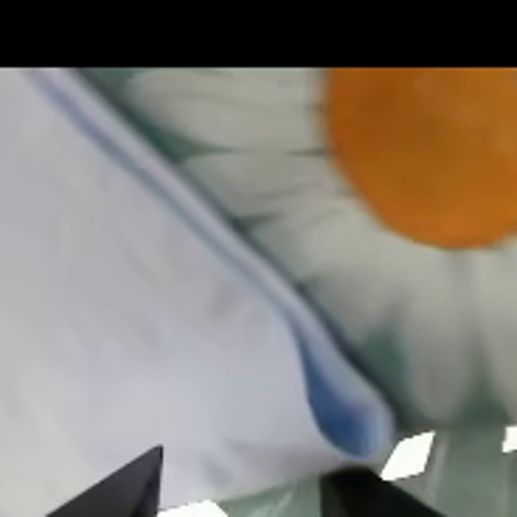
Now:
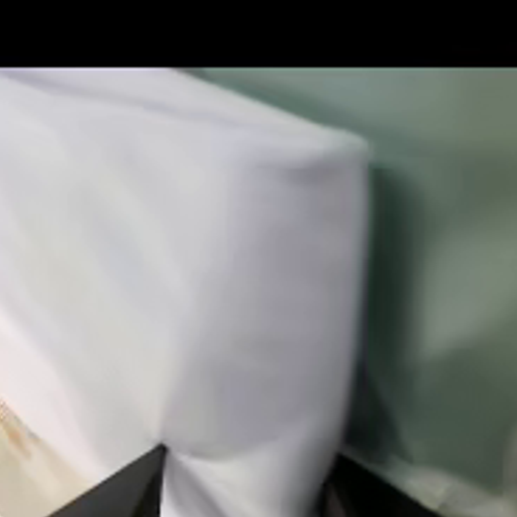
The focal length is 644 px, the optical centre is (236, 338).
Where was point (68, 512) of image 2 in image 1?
on the gripper
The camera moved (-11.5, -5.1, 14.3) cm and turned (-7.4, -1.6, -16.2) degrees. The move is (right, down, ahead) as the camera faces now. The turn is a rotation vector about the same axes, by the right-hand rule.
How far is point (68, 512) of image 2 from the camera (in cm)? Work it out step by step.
Same point in image 1: it moves with the camera, so can't triangulate
Depth: about 14.0 cm
